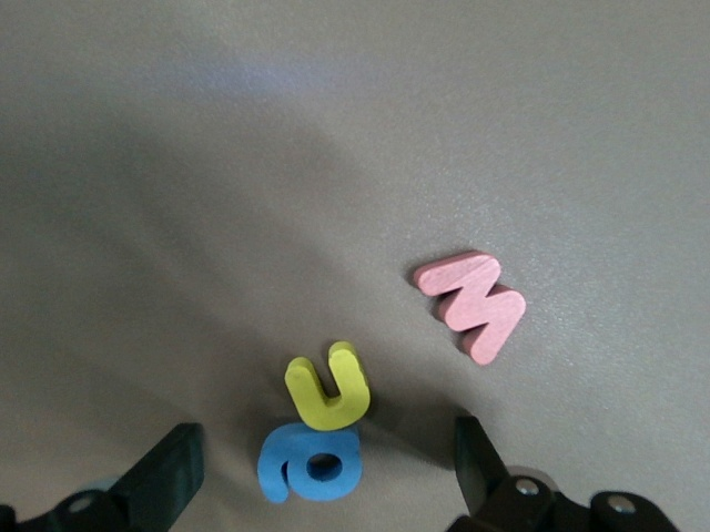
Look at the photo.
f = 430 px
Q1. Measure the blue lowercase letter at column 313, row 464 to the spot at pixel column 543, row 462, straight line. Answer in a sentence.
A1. From the blue lowercase letter at column 313, row 464 to the spot at pixel column 543, row 462 it is 79 mm.

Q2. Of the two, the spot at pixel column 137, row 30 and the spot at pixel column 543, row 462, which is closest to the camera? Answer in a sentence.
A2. In the comparison between the spot at pixel column 137, row 30 and the spot at pixel column 543, row 462, the closer to the camera is the spot at pixel column 137, row 30.

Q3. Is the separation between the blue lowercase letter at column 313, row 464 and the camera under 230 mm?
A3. Yes.

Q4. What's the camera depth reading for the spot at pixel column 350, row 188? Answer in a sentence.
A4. The camera is separated from the spot at pixel column 350, row 188 by 133 mm.

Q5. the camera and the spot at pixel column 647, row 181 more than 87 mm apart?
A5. Yes.

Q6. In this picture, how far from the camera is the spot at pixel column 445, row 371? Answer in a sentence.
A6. The spot at pixel column 445, row 371 is at a depth of 142 mm.

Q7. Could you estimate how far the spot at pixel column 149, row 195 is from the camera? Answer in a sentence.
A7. The spot at pixel column 149, row 195 is at a depth of 131 mm.

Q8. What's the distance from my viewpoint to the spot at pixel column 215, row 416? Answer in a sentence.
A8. The depth of the spot at pixel column 215, row 416 is 141 mm.

